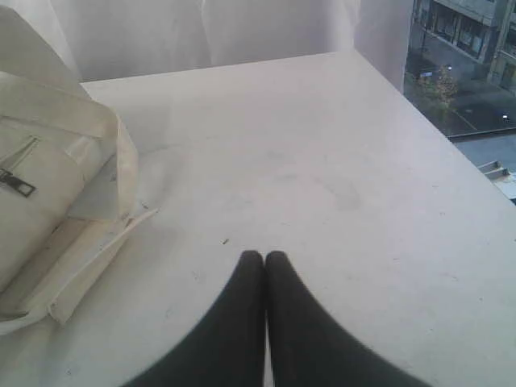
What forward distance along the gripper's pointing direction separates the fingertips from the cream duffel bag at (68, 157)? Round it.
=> I'd say 27 centimeters.
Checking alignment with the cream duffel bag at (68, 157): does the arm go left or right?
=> Left, I think.
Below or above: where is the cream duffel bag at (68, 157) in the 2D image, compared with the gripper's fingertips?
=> In the 2D image, the cream duffel bag at (68, 157) is above the gripper's fingertips.
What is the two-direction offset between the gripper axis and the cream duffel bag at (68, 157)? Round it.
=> Move 18 centimeters left and 4 centimeters down.
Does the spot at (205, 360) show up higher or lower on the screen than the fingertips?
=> The spot at (205, 360) is lower in the picture.
